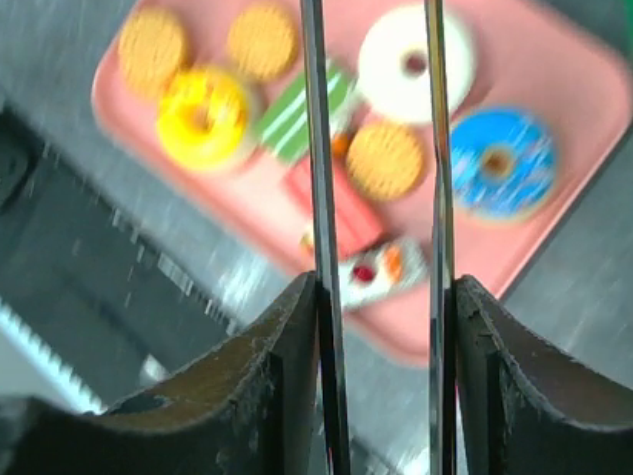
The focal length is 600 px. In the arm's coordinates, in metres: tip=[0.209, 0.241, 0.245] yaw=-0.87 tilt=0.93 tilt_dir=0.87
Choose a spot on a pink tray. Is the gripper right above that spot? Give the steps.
Pink tray: at (541, 66)
Where the gripper would land: (466, 254)
Gap right in the image ≈ 0.046 m
Gap up in the image ≈ 0.112 m
Image right, in the arm's axes = (cos(yaw), sin(yaw)) = (cos(-0.87), sin(-0.87)) = (0.645, -0.764)
Image up, in the arm's axes = (-sin(yaw), cos(yaw)) = (0.764, 0.645)
Move = gap right × image right + gap up × image up = 0.046 × (0.645, -0.764) + 0.112 × (0.764, 0.645) = (0.115, 0.037) m
Target = tip + move = (0.209, 0.241) + (0.115, 0.037) = (0.324, 0.278) m
Length of the move = √(0.115² + 0.037²) = 0.121 m
Lined up (within 0.02 m)? 0.121 ≥ 0.02, so no
